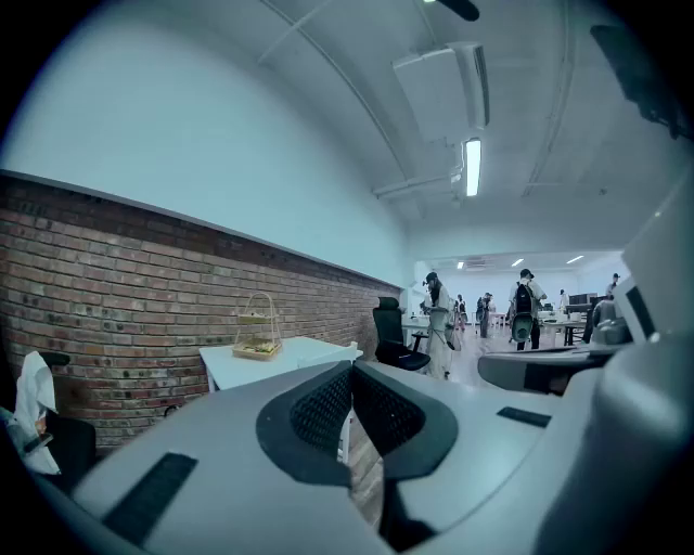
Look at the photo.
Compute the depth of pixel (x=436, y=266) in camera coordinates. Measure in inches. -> Relative to the camera, pixel (x=436, y=266) sits at a depth of 209.0 in.
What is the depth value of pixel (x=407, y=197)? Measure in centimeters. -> The camera sees pixel (x=407, y=197) at a depth of 280.4 cm.
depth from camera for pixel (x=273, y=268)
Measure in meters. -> Relative to the camera, pixel (x=273, y=268) sits at a depth of 1.161 m.
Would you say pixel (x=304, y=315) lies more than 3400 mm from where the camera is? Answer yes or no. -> no
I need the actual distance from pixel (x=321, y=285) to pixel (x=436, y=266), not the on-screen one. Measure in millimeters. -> In the real scene, pixel (x=321, y=285) and pixel (x=436, y=266) are separated by 5013 mm, point to point.
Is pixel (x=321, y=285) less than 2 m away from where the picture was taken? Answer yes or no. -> yes
